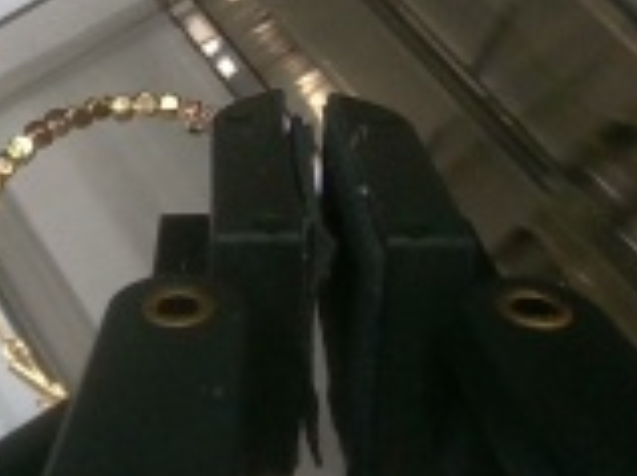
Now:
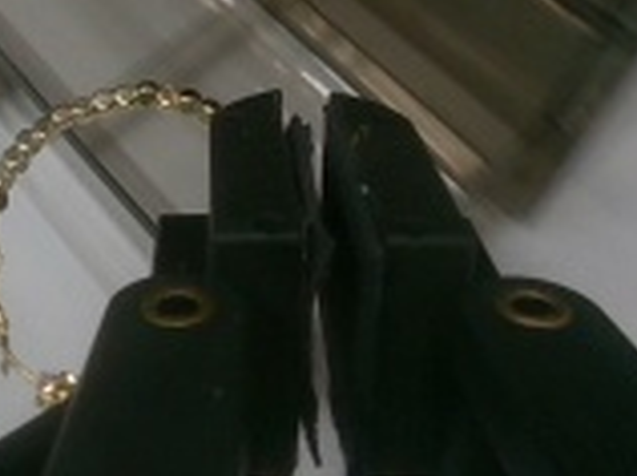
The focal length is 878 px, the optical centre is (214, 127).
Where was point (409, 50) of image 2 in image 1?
out of view
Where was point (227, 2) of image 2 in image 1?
out of view
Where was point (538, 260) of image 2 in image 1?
out of view
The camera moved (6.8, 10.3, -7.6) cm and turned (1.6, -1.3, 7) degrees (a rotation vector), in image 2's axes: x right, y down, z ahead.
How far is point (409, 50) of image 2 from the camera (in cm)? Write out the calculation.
In image 1: out of view, so can't triangulate
Estimated depth ≈ 19.8 cm
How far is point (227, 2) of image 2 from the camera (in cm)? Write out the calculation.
In image 1: out of view, so can't triangulate
Estimated depth ≈ 23.4 cm
